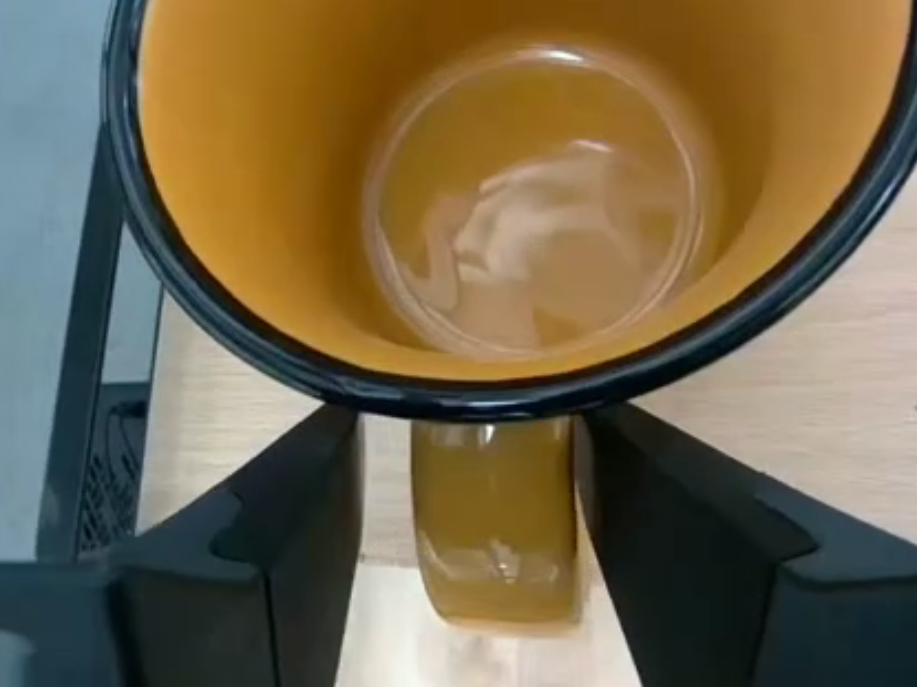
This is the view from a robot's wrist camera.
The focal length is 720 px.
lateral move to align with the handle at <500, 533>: Right 5 millimeters
